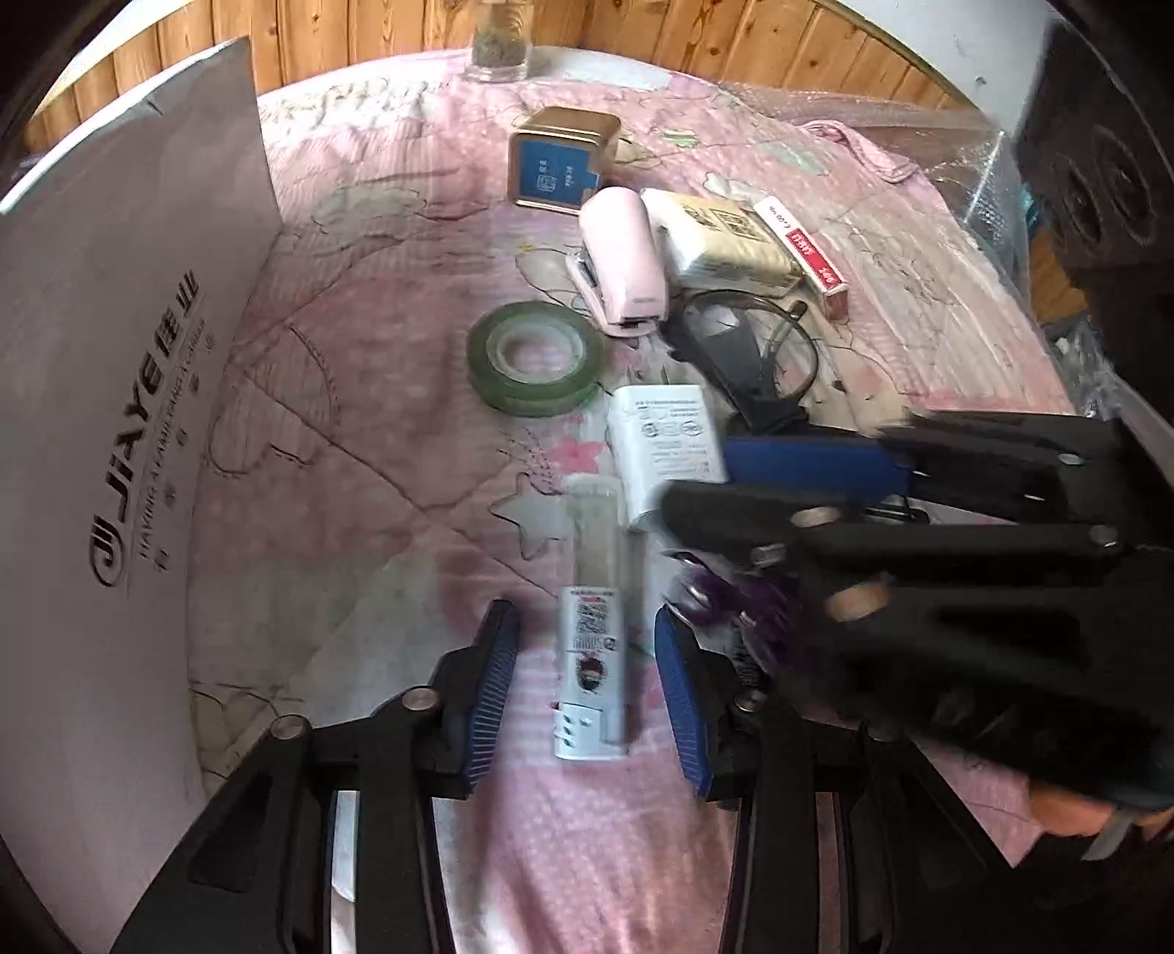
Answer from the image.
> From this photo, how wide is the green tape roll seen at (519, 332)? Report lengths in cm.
around 4.9cm
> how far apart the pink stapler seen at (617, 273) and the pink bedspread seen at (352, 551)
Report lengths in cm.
around 13.0cm
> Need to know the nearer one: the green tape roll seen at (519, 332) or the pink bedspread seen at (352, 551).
the pink bedspread
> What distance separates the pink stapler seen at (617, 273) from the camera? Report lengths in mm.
around 150mm
